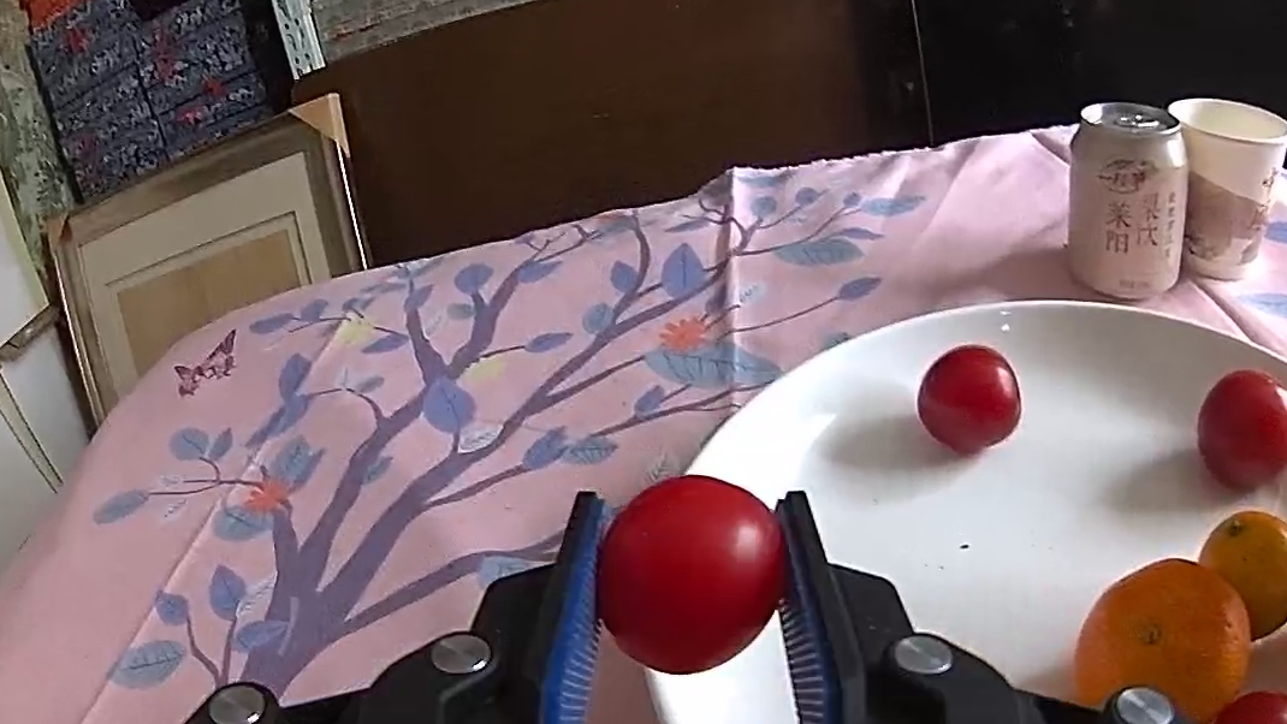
1. Which of the white plate at (995, 549) and the red tomato at (694, 553) is at the greater distance from the camera?
[A] the white plate [B] the red tomato
A
2. Do you know how wide the red tomato at (694, 553) is?
[A] 6 millimeters [B] 13 millimeters [C] 27 millimeters
C
